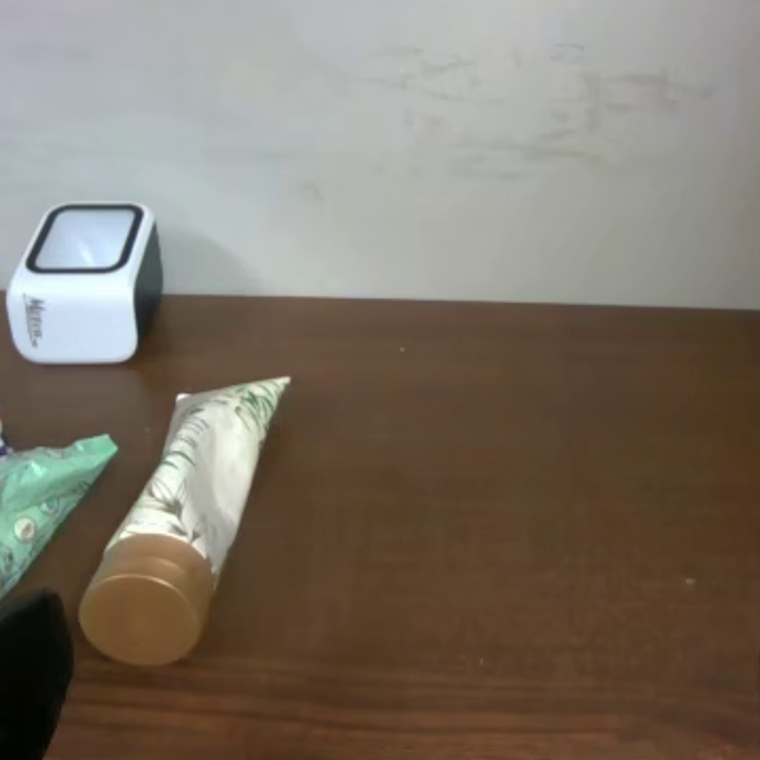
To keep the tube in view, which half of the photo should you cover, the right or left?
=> right
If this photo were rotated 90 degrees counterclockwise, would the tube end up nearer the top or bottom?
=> bottom
